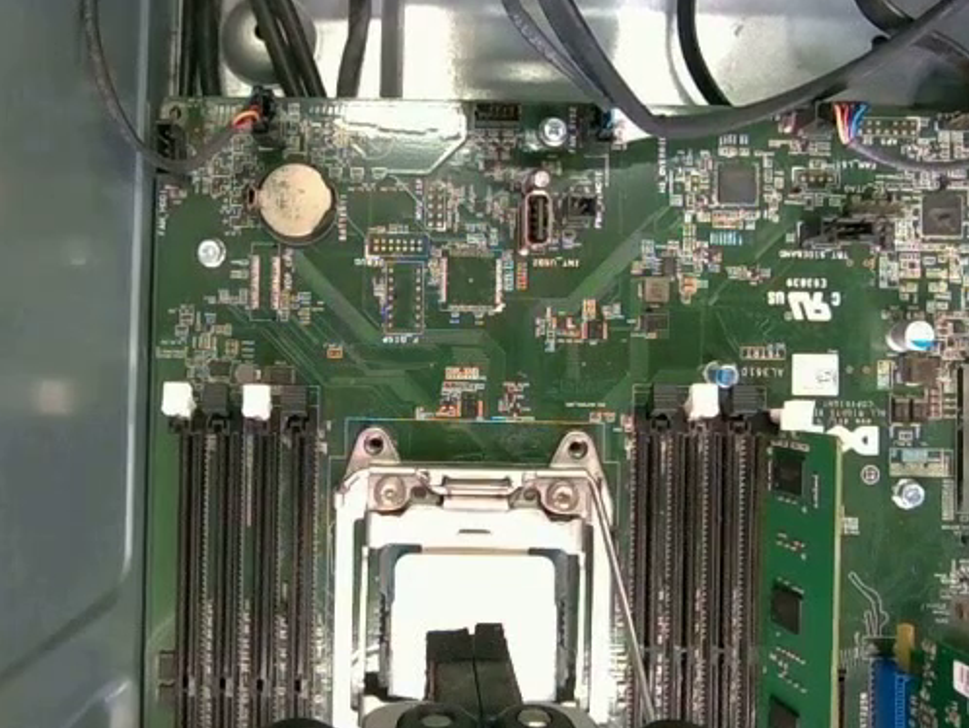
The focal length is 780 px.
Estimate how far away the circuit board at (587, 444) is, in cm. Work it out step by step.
Real size ≈ 22.4 cm
Opposite edges: (152, 434), (959, 454)
Size in pixels = √((959 - 152)² + (454 - 434)²) = 807 px
Distance = focal length · real size / size in pixels = 780 · 22.4 / 807 = 21.7 cm
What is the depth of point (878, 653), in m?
0.21
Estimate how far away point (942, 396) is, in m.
0.21
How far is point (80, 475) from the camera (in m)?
0.18
